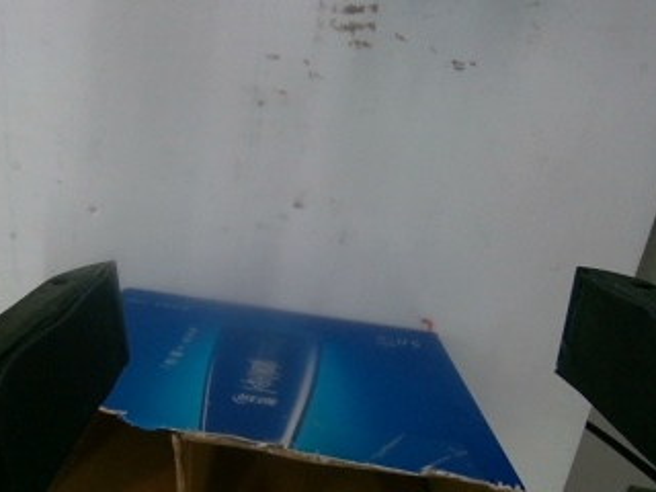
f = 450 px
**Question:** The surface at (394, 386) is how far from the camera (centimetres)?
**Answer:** It's roughly 26.0 cm from the lens.

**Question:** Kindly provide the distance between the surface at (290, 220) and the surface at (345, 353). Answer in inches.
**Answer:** The distance is about 4.1 in.

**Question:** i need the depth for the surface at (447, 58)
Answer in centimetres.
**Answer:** 30.7 cm, roughly.

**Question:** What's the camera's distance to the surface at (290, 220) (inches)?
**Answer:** Roughly 13.0 in from the viewpoint.

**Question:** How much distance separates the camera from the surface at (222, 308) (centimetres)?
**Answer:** The depth is 33.0 cm.

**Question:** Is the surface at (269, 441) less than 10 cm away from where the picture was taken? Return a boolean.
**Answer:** false

